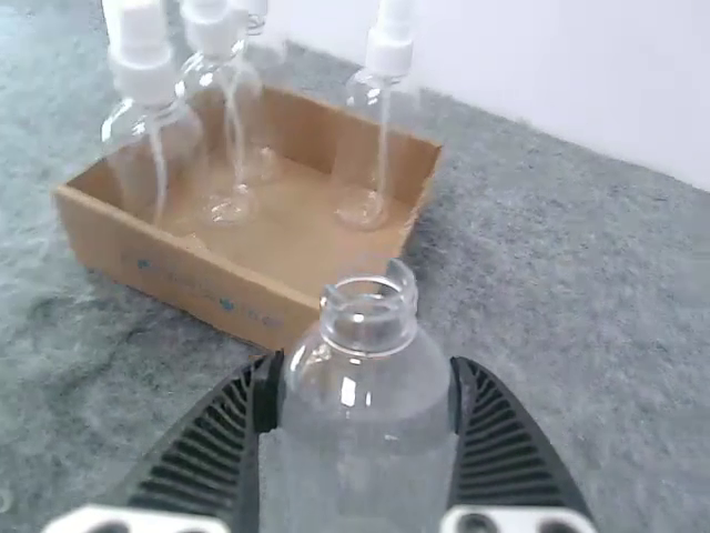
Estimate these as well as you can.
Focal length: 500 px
Depth to the uncapped bottle at pixel (367, 368), please.
11.6 cm.
Quick one: the surface at (206, 189) or the surface at (558, 211), which is farther out from the camera?
The surface at (558, 211).
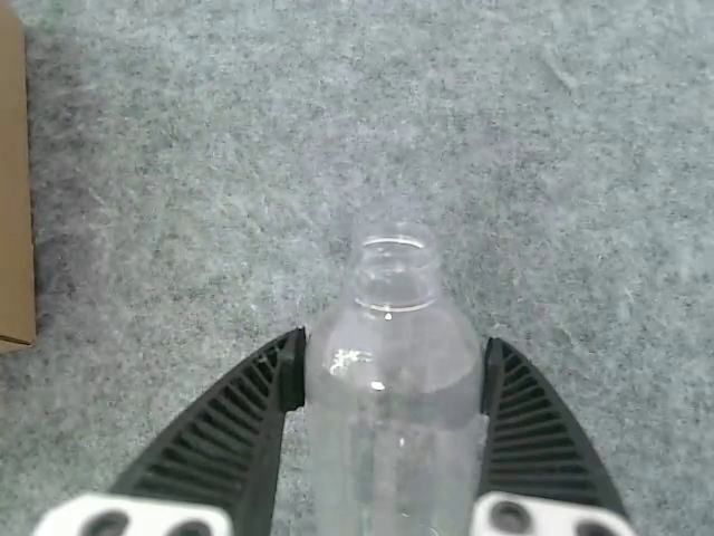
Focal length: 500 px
Depth to the surface at (408, 152), please.
22.7 cm.
